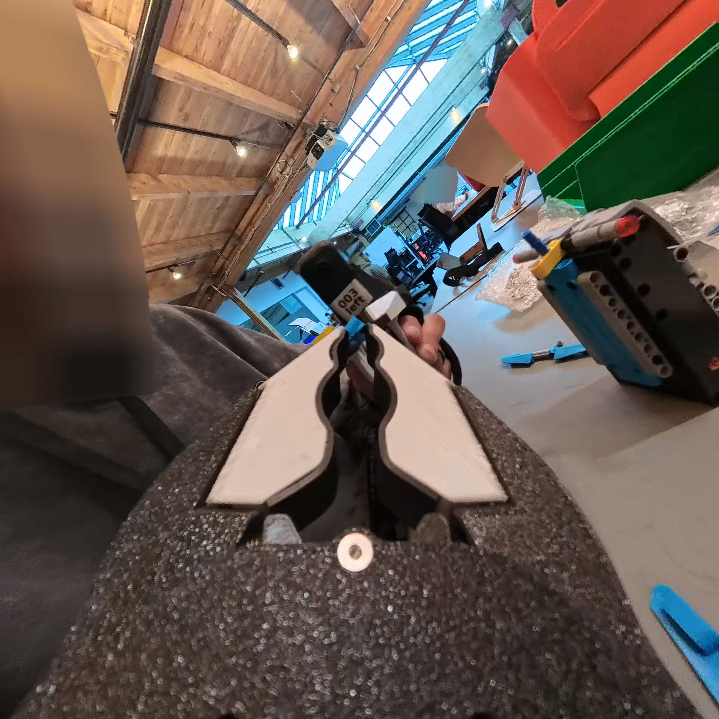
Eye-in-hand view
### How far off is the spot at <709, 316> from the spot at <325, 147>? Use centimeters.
~508.6 cm.

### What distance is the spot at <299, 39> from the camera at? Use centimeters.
~345.0 cm.

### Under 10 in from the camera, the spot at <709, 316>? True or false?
True.

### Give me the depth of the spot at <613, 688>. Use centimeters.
~3.8 cm.

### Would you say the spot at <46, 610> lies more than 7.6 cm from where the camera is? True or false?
True.

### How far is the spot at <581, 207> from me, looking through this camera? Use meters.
~0.389 m.

